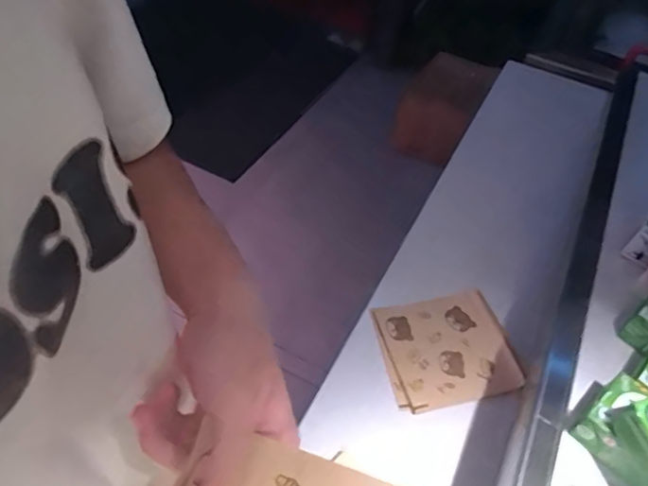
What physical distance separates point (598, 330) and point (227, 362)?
44.2 centimetres

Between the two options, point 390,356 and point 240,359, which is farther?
point 390,356

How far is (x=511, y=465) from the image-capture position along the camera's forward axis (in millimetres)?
539

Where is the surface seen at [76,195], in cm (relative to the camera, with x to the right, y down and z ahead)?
(-11.5, -2.2, 24.6)

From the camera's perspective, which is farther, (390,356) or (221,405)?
(390,356)

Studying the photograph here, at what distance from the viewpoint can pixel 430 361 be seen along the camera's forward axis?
642 millimetres

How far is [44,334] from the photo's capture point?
22.8 cm

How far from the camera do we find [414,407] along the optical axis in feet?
1.971

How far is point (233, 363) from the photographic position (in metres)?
0.269

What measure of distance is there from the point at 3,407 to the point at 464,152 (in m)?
1.284

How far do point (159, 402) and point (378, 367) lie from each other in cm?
39.0

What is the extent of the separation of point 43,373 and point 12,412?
0.062ft

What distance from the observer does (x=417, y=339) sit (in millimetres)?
661

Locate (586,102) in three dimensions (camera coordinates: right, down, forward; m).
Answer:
(0.554, -0.296, 1.116)

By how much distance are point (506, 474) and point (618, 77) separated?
95.8cm

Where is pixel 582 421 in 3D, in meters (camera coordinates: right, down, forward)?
(0.221, 0.152, 0.453)

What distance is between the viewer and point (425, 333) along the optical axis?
668 millimetres

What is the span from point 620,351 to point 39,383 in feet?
1.761

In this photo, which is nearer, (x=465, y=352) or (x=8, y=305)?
(x=8, y=305)

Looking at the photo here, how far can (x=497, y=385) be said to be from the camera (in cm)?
62.8

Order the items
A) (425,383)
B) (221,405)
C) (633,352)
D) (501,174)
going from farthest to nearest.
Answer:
(501,174) > (425,383) > (633,352) > (221,405)

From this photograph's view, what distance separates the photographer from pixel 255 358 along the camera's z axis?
27.5 cm

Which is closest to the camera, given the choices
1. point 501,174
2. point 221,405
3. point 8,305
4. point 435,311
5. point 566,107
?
point 8,305
